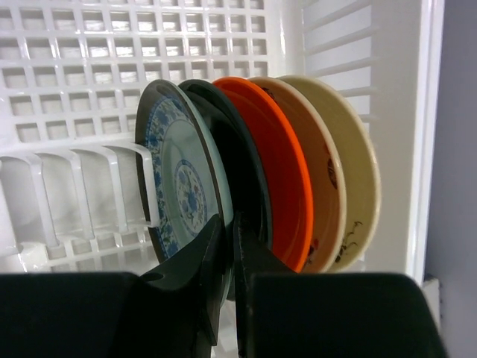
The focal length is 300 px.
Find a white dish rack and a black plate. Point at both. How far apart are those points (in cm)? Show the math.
White dish rack: at (80, 59), depth ≈ 22.3 cm
Black plate: at (231, 133), depth ≈ 14.5 cm
Offset in the image plane ≈ 13.7 cm
Depth offset = 22.3 − 14.5 = 7.8 cm
Total distance = √(offset in the image plane² + depth offset²) = √(13.7² + 7.8²) = 15.8 cm
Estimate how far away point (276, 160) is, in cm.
15.7
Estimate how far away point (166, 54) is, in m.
0.245
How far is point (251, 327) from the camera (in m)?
0.031
